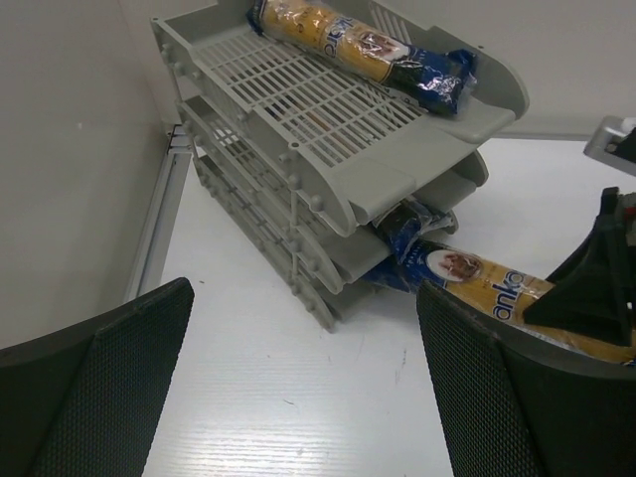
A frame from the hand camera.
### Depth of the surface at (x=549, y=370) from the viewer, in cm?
6.4 cm.

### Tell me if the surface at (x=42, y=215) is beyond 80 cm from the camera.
No.

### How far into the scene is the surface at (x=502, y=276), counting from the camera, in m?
0.370 m.

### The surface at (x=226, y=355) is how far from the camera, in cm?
46.8 cm.

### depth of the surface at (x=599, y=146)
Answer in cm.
26.8 cm.

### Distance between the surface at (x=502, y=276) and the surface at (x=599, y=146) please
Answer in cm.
14.4 cm.

